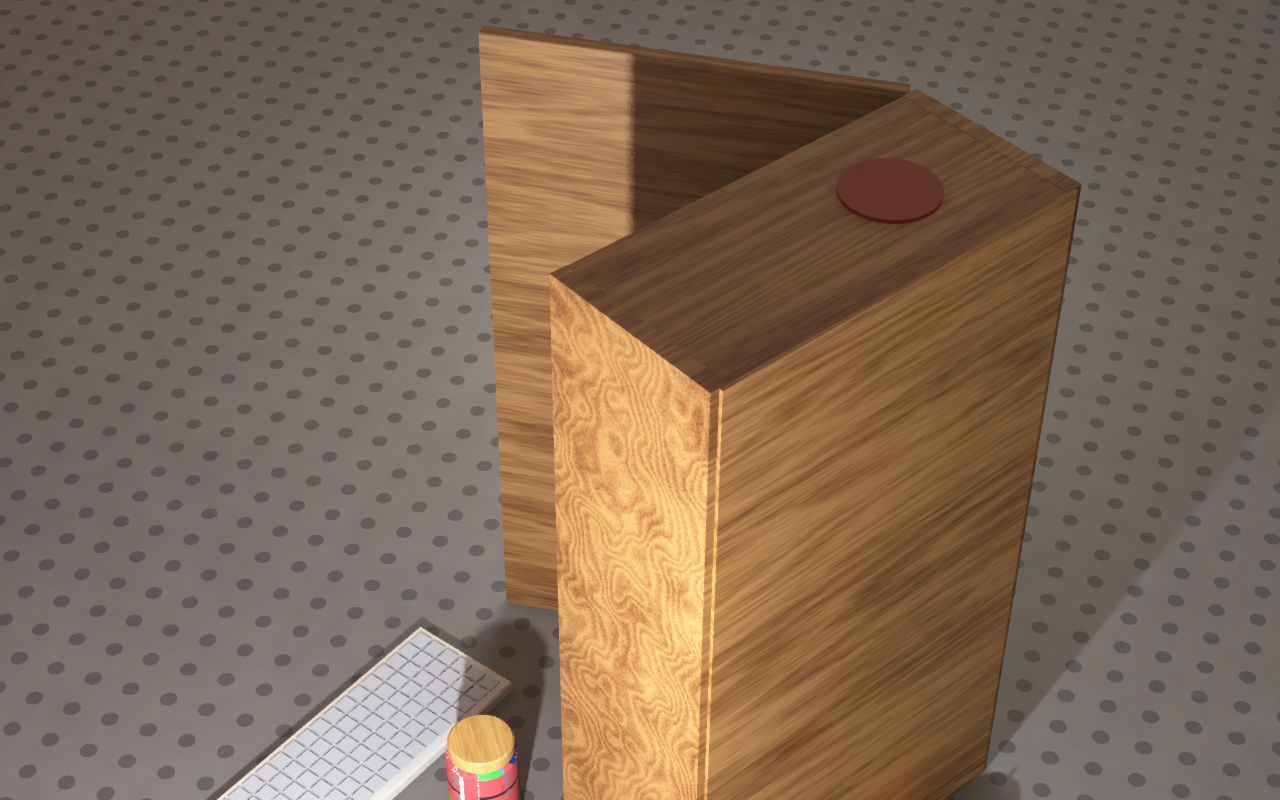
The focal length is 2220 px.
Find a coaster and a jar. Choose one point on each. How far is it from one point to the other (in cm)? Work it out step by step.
Coaster: pixel (890, 190), depth ~ 176.1 cm
Jar: pixel (482, 760), depth ~ 210.0 cm
Gap in the image plane ~ 61.5 cm
Depth gap = 210.0 - 176.1 = 33.9 cm
Straight-line distance = sqrt(gap in the image plane**2 + depth gap**2) = sqrt(61.5**2 + 33.9**2) = 70.2 cm
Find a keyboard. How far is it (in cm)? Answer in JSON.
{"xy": [379, 727], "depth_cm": 226.1}
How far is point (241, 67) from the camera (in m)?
3.230
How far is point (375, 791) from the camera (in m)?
2.194
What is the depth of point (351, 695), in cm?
228.9
